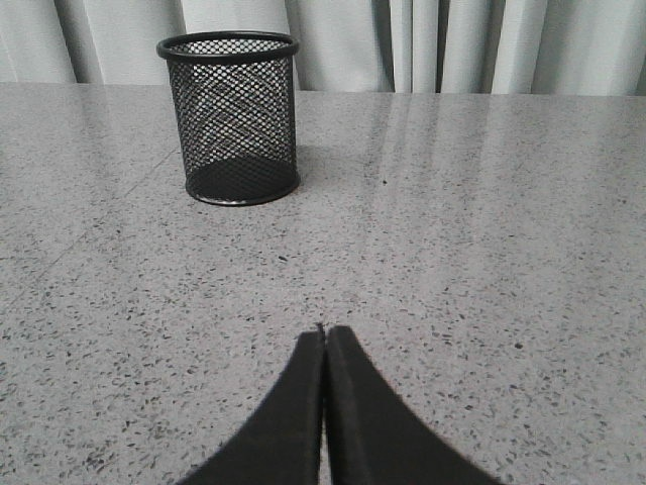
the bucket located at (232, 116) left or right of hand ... left
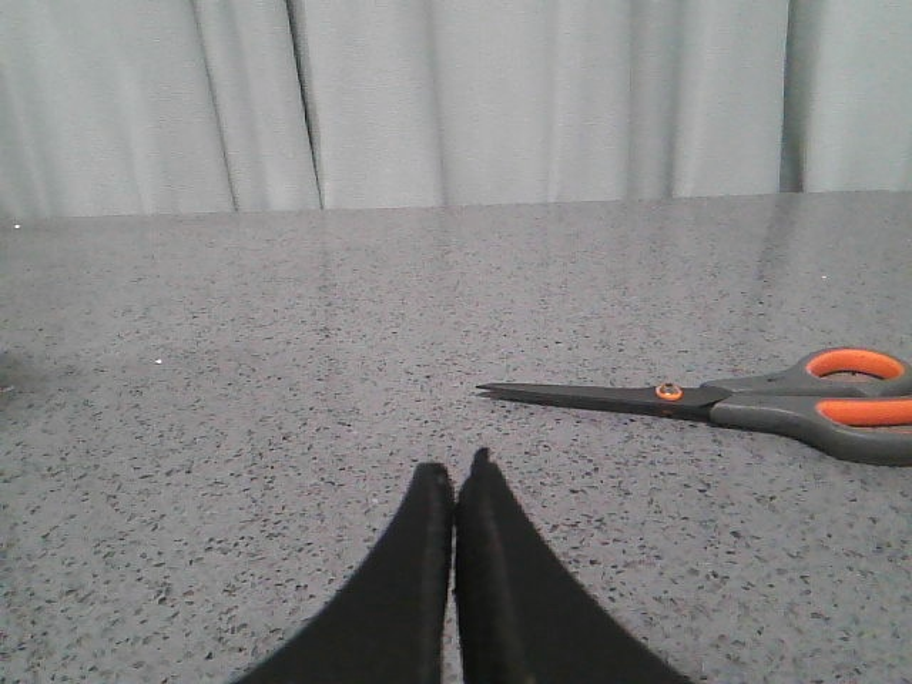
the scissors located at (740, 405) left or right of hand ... right
